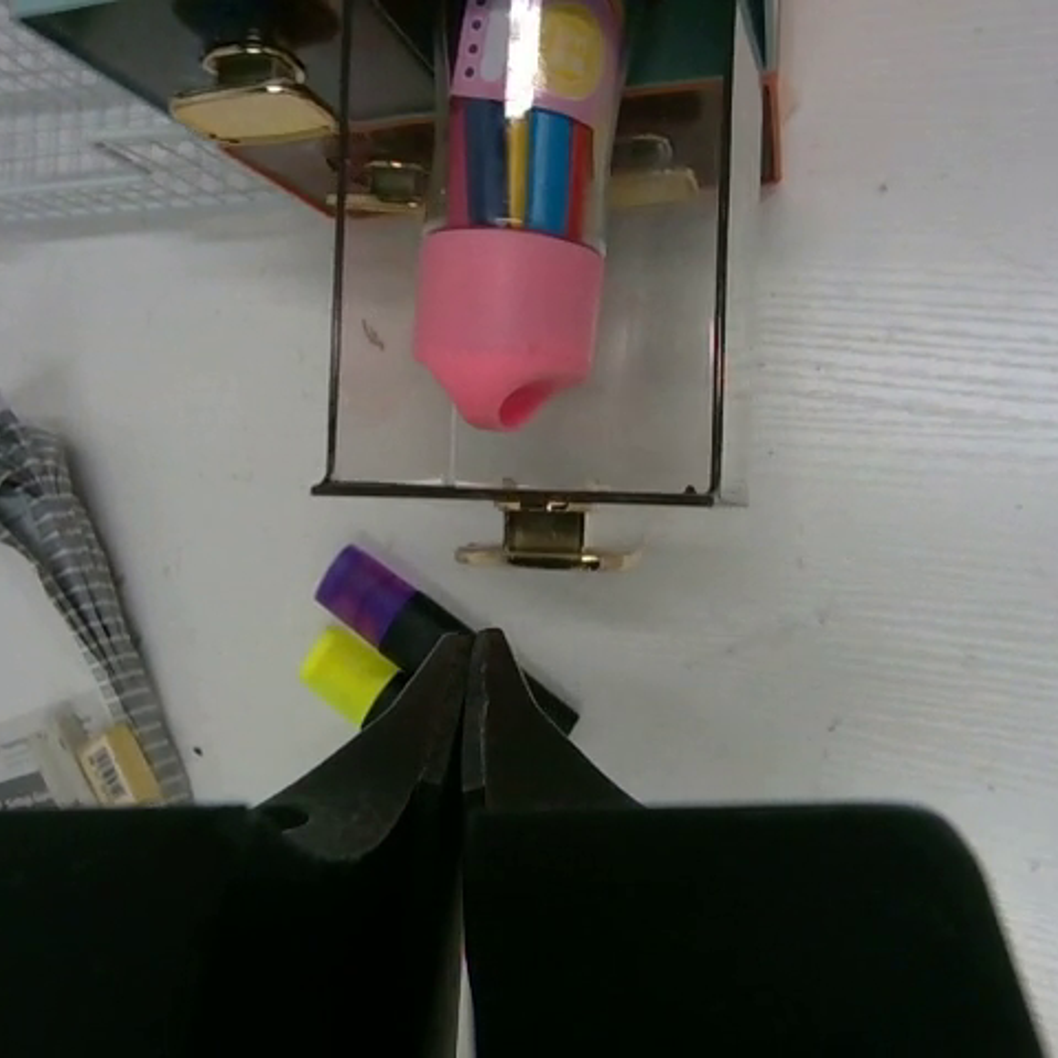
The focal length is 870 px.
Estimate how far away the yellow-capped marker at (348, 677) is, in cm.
33.6
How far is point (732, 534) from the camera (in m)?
0.288
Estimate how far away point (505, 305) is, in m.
0.183
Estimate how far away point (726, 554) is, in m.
0.288
